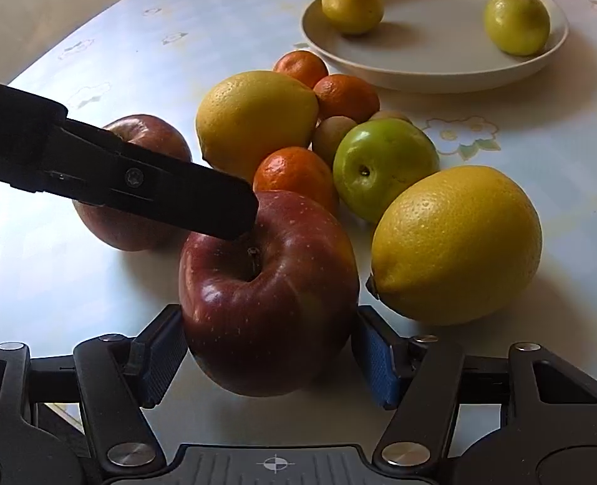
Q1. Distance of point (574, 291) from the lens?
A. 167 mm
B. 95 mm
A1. A

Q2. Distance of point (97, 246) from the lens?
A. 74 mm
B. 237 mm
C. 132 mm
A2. B

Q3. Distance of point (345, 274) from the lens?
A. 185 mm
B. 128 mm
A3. B

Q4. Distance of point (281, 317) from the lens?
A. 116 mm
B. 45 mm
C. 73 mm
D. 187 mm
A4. A

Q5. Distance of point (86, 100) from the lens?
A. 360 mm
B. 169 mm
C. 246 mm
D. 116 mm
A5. A

